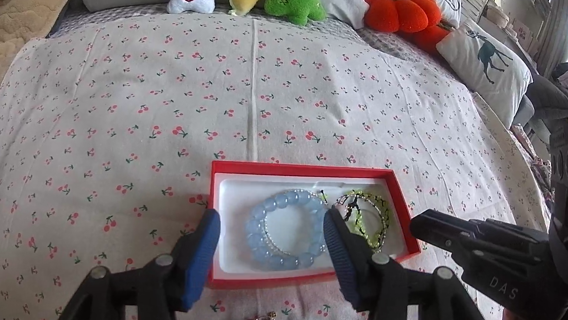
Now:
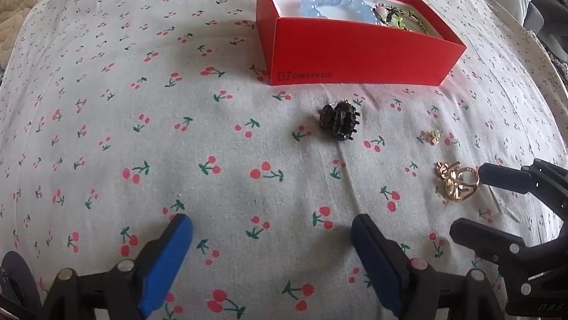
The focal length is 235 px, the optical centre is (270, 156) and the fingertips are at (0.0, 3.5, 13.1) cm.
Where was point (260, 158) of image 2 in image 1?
out of view
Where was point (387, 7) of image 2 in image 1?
[350, 200]
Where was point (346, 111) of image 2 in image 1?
out of view
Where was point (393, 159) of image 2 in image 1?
out of view
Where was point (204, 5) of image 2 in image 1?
[165, 155]
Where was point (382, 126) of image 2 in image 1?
out of view
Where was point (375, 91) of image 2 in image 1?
[308, 295]
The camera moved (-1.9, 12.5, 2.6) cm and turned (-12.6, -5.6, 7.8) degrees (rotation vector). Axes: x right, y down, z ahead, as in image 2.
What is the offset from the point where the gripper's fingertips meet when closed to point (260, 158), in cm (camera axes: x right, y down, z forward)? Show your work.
In image 1: out of view, so can't triangulate
Depth ≈ 13.4 cm
Right of the camera = (x - centre x) · depth / focal length = (260 - 270) · 13.4 / 235 = -0.6 cm
Down from the camera = (y - centre y) · depth / focal length = (158 - 156) · 13.4 / 235 = 0.1 cm
Offset = (right, down, depth) - fingertips = (-0.6, 0.1, 13.4) - (0.0, 3.5, 13.1) = (-0.6, -3.4, 0.3) cm
Would the fingertips close on that exact spot? no
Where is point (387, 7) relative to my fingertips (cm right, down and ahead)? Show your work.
In image 1: (350, 200)
Lens distortion: too large to triangulate
Depth ≈ 17.1 cm
Right of the camera ≈ 11.3 cm
Down from the camera ≈ -14.3 cm
Offset = (right, down, depth) - fingertips = (11.3, -14.3, 17.1) - (0.0, 3.5, 13.1) = (11.3, -17.8, 4.0) cm
Would the fingertips close on that exact spot? no
